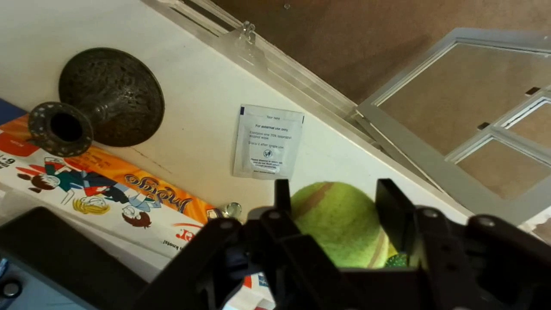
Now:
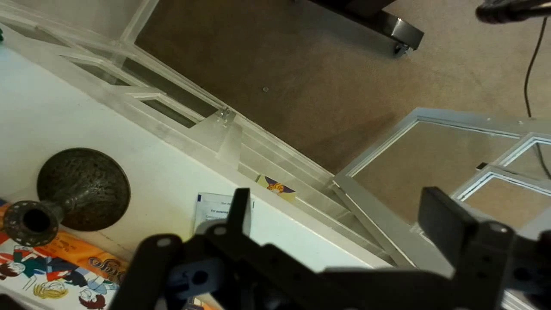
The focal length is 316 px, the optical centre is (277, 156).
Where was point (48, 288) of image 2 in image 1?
[88, 204]
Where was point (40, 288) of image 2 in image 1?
[80, 203]
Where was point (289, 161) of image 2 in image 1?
[311, 88]
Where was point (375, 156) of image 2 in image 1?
[404, 83]
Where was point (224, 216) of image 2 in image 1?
[270, 132]
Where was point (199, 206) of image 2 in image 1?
[242, 120]
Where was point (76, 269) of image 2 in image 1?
[115, 185]
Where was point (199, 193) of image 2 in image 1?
[242, 105]
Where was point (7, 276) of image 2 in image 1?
[41, 189]
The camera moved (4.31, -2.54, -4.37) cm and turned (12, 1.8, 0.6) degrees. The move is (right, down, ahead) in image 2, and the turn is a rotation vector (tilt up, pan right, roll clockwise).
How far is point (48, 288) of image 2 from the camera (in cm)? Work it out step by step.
In image 1: (88, 204)
Lens distortion: small
With the camera's turn undone = (88, 204) rotated by (-12, -1.8, -0.6) degrees = (64, 279)
Disparity in x = 64 − 48 = 16 px
Pixels from centre = 64 − 277 = -213 px
Depth = (focal length × move right − pixels from centre × move ahead) ÷ disparity = (316 × 4.31 − (-213) × (-4.37)) ÷ 16 = (1361.96 − 930.81) ÷ 16 = 431.15 ÷ 16 = 26.9 cm
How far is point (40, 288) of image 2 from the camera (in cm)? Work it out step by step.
In image 1: (80, 203)
Lens distortion: small
With the camera's turn undone = (80, 203) rotated by (-12, -1.8, -0.6) degrees = (55, 278)
Disparity in x = 55 − 40 = 15 px
Pixels from centre = 55 − 277 = -222 px
Depth = (focal length × move right − pixels from centre × move ahead) ÷ disparity = (316 × 4.31 − (-222) × (-4.37)) ÷ 15 = (1361.96 − 970.14) ÷ 15 = 391.82 ÷ 15 = 26.1 cm
